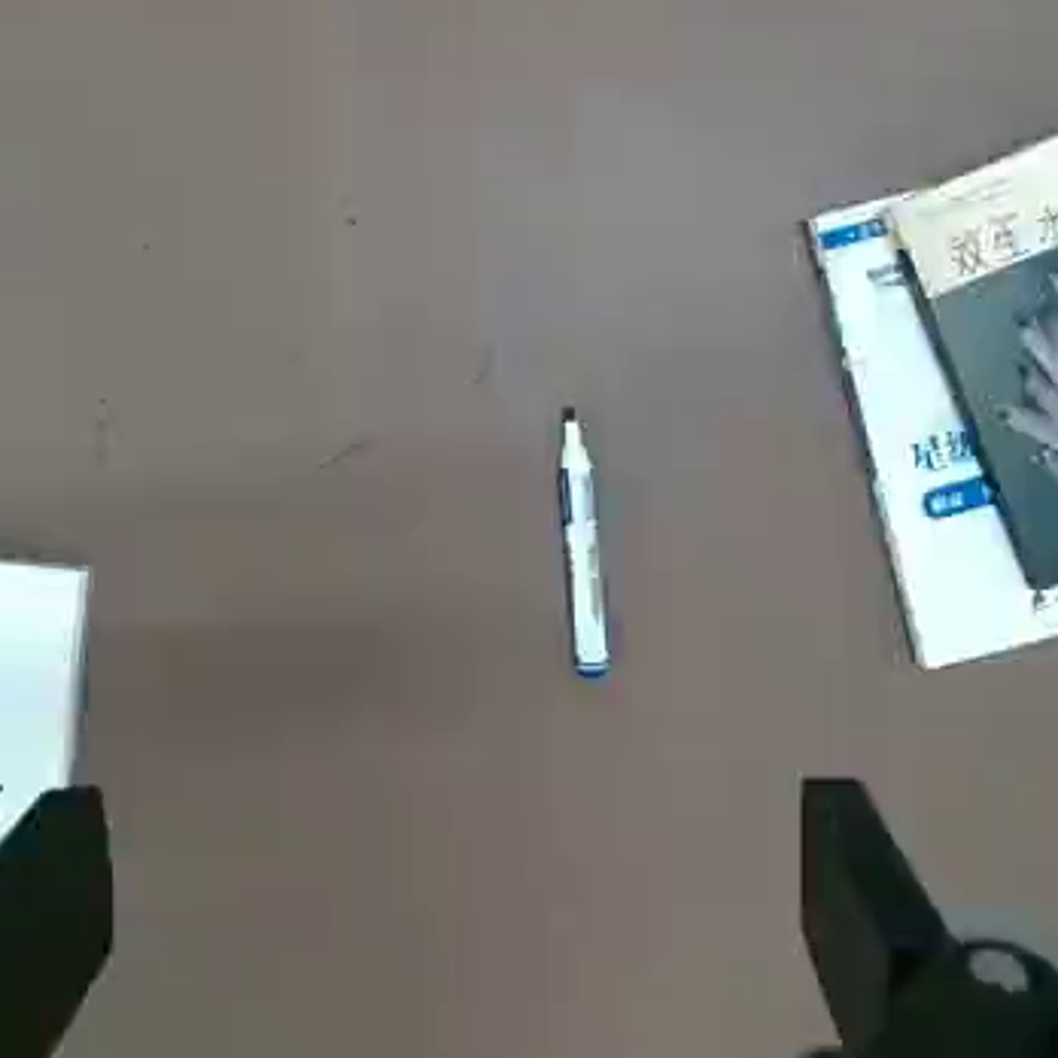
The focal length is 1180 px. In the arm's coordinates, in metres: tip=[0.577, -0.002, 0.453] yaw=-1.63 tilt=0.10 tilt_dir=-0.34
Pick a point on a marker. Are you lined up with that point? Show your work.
Marker: pixel (582, 545)
Spot straight below the gripper: (492, 464)
Gap right in the image ≈ 0.045 m
Gap up in the image ≈ -0.041 m
Image right, in the arm's axes = (cos(yaw), sin(yaw)) = (cos(-1.63), sin(-1.63)) = (-0.059, -0.998)
Image up, in the arm's axes = (-sin(yaw), cos(yaw)) = (0.998, -0.059)
Move = gap right · image right + gap up · image up = 0.045 · (-0.059, -0.998) + (-0.041) · (0.998, -0.059) = (-0.044, -0.042) m
Goal = tip + move = (0.577, -0.002) + (-0.044, -0.042) = (0.533, -0.044) m
Distance to move = √((-0.044)² + (-0.042)²) = 0.061 m
Lined up (within 0.02 m)? 0.061 ≥ 0.02, so no
